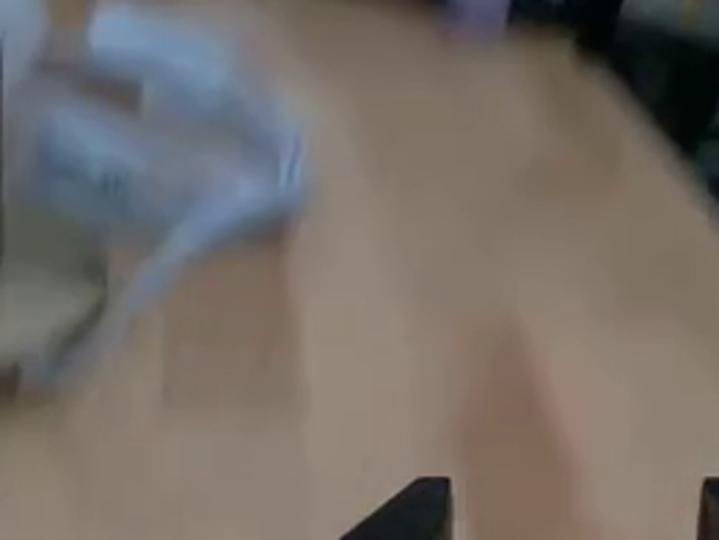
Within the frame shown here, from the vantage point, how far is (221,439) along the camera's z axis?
258 mm

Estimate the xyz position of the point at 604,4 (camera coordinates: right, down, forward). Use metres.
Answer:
(0.193, -0.207, 0.698)

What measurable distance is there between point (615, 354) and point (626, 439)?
51 mm

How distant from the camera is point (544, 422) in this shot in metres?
0.29

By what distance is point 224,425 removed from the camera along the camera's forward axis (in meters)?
0.26

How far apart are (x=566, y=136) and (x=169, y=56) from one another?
0.768 ft

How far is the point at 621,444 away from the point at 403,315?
0.09 metres

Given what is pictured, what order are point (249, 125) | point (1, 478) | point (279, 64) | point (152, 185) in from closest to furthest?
point (1, 478), point (152, 185), point (249, 125), point (279, 64)

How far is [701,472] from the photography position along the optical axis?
0.29 meters

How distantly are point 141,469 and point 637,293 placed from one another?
236 millimetres

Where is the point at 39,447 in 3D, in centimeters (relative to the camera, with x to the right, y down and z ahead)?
(-8.2, 4.7, 24.2)

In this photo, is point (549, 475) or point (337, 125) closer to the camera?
point (549, 475)

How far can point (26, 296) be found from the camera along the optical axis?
26.6 centimetres

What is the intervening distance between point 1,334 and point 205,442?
0.06 metres

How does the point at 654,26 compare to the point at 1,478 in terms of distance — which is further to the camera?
the point at 654,26

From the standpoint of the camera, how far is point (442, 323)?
13.07 inches

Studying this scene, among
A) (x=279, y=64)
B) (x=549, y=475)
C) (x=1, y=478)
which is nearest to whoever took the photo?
(x=1, y=478)

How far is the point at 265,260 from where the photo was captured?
0.34m

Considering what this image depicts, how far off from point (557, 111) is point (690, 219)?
0.413 ft

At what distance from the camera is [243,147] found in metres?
0.40

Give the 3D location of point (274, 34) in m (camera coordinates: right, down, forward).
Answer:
(-0.046, -0.133, 0.541)

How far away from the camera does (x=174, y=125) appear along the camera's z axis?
0.41 m

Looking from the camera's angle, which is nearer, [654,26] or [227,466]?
[227,466]
